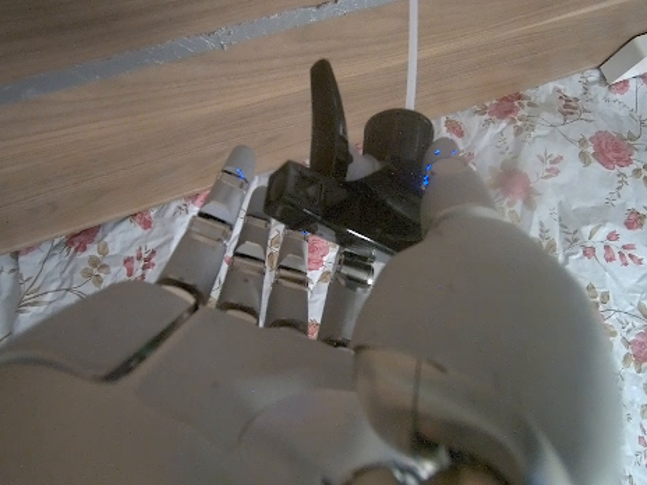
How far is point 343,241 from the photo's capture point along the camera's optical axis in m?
0.144

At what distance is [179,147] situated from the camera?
407 millimetres

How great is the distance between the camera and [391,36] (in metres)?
0.374

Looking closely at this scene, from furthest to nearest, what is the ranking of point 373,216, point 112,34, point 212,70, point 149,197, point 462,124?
point 462,124
point 149,197
point 212,70
point 112,34
point 373,216

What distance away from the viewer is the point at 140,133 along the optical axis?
36.4 cm

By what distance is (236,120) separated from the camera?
0.404m

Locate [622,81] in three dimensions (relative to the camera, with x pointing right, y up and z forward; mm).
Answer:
(639, 316, 670)

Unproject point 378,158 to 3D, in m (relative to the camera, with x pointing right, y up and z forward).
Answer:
(0.025, 0.035, 0.143)

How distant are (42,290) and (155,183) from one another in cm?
24.7

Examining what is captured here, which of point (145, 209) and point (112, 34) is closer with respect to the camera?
point (112, 34)

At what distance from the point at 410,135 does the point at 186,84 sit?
279 millimetres

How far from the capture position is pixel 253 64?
337 millimetres

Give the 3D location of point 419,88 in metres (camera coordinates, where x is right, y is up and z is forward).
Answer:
(0.149, 0.220, 0.492)

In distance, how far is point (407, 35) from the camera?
38.2 centimetres

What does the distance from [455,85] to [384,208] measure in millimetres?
490

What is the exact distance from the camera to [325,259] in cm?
52.5

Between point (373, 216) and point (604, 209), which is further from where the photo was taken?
point (604, 209)

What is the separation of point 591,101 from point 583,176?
20.4cm

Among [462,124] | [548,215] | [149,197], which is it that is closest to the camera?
[149,197]

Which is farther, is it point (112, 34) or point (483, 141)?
point (483, 141)

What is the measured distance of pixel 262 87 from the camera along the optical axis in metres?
0.371

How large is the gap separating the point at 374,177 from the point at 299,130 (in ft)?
1.203

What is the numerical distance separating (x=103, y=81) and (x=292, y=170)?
0.272 metres
